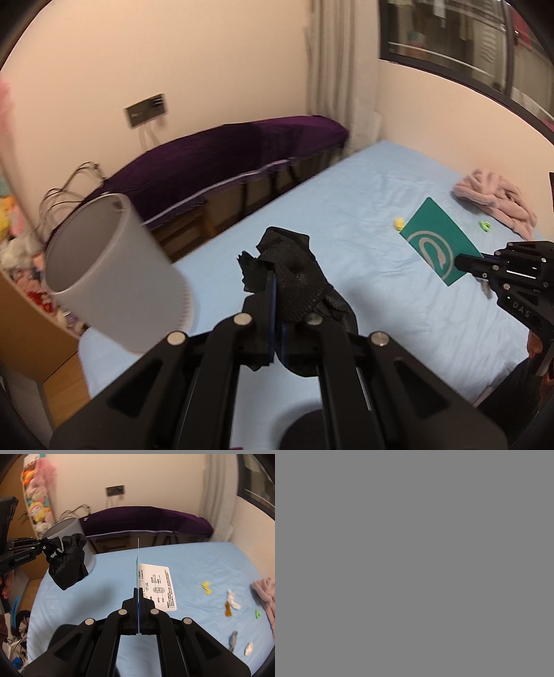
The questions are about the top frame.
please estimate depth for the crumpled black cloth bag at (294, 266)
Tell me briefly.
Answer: The depth of the crumpled black cloth bag at (294, 266) is 13.2 cm.
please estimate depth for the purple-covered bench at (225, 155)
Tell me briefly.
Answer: The depth of the purple-covered bench at (225, 155) is 72.0 cm.
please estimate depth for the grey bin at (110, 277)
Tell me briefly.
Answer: The depth of the grey bin at (110, 277) is 20.9 cm.
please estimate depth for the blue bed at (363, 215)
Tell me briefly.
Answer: The depth of the blue bed at (363, 215) is 63.2 cm.
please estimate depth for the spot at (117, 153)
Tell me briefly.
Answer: The depth of the spot at (117, 153) is 63.8 cm.
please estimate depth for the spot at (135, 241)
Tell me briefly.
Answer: The depth of the spot at (135, 241) is 26.2 cm.
